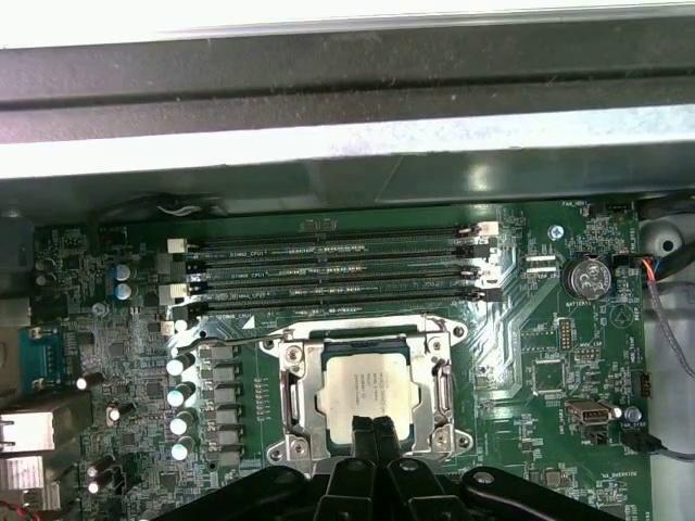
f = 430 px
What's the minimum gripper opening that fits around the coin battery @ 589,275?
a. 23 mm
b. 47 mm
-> a
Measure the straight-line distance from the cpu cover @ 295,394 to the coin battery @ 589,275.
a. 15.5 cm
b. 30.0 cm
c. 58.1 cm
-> a
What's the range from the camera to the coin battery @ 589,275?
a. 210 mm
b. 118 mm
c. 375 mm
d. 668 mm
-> a
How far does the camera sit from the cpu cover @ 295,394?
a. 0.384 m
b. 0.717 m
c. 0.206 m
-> c
